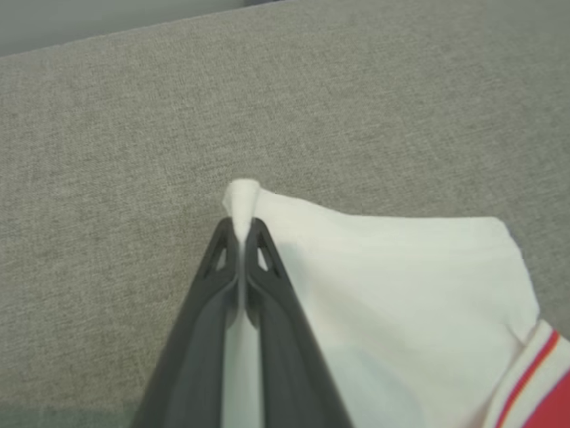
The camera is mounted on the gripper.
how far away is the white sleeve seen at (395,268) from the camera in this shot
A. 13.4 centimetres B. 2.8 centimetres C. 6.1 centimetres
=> A
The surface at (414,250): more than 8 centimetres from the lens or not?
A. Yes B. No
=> A
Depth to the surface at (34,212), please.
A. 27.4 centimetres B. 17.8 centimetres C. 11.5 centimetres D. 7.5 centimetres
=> C
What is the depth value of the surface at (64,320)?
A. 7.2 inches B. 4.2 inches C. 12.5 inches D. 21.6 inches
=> B
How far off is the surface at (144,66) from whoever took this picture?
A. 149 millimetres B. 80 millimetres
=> A
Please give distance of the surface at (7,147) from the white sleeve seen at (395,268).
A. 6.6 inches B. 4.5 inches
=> A
